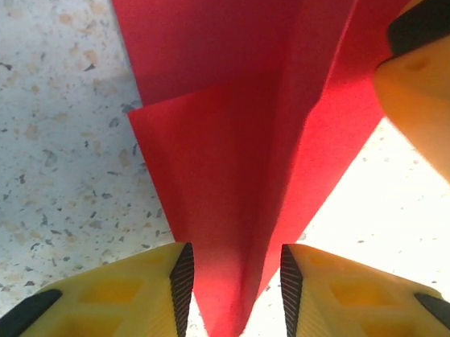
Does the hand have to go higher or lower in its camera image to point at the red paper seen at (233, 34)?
Move up in the image.
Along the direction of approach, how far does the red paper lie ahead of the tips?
Estimated 1.2 inches.
